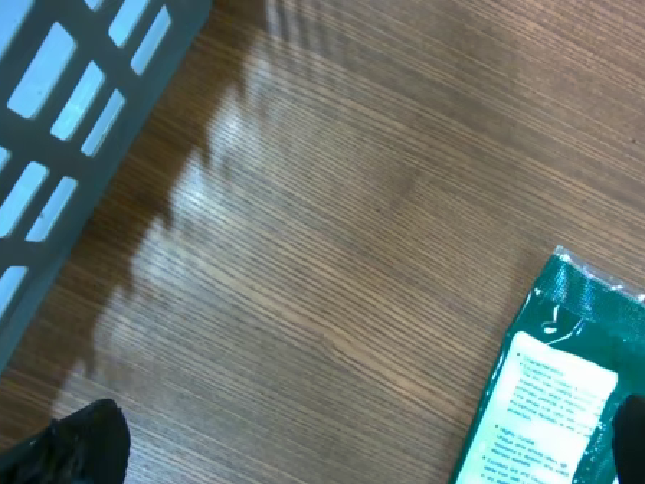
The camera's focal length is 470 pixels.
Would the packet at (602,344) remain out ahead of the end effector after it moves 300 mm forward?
no
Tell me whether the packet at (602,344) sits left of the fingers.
no
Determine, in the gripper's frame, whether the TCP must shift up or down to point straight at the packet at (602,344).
down
